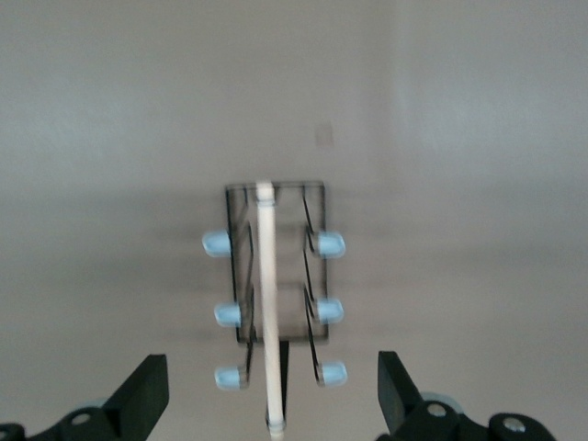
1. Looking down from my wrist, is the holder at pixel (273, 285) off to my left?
Yes.
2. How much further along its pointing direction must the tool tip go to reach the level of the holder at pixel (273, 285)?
0.150 m.
